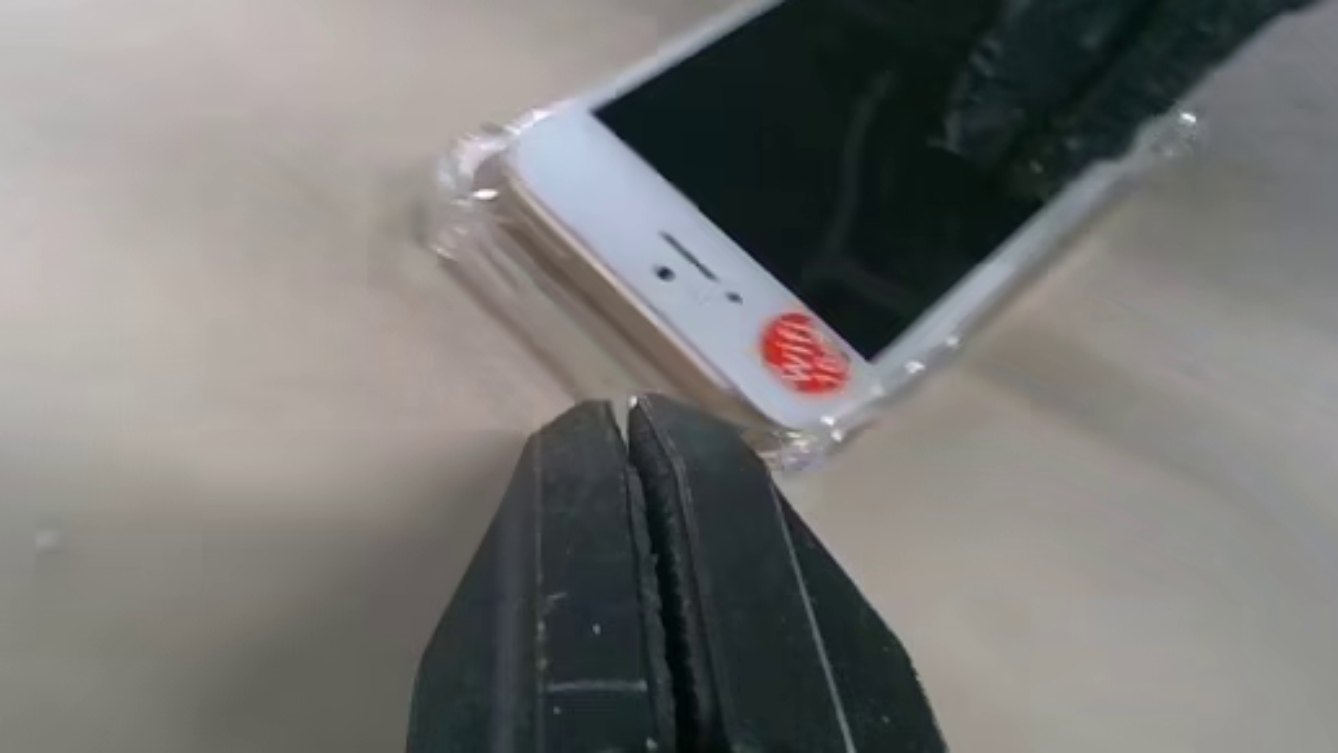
required jaw opening for the round red sticker: 1 cm
estimated 3D distance, the round red sticker at pixel (800, 350) to the phone at pixel (749, 200): 2 cm
depth to the phone: 13 cm
